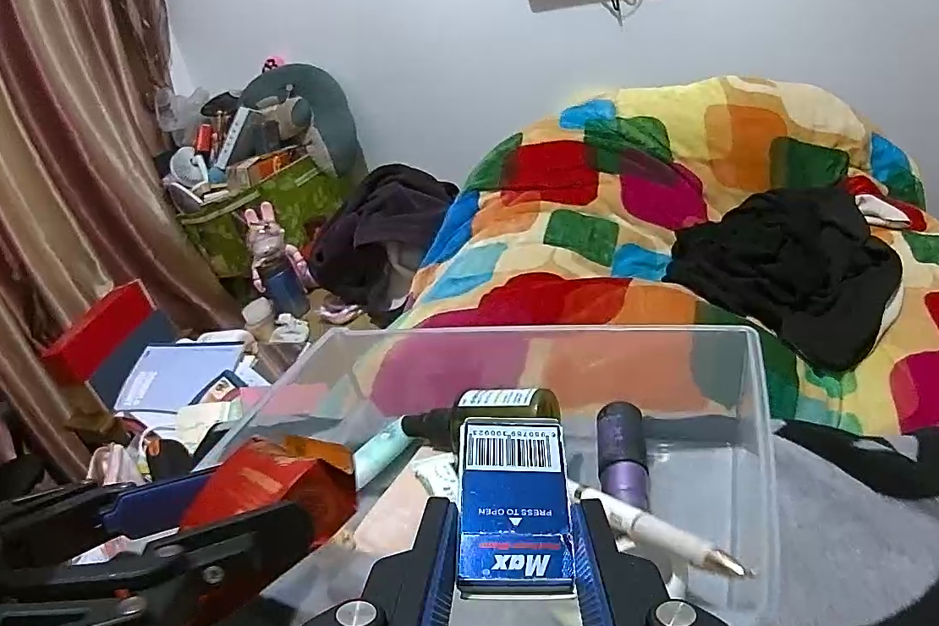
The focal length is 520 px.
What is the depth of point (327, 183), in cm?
168.3
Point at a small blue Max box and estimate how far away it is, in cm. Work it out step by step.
Pixel: (516, 549)
Edge pixels: (459, 507), (568, 507)
Apparent span = 568 - 459 = 109 px
Actual span ~ 2.6 cm
Distance from the camera = focal length * actual span / apparent span = 520 * 2.6 / 109 = 12.4 cm
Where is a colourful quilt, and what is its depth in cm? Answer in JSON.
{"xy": [562, 224], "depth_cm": 71.1}
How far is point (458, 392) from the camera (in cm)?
32.0
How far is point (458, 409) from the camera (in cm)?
28.7
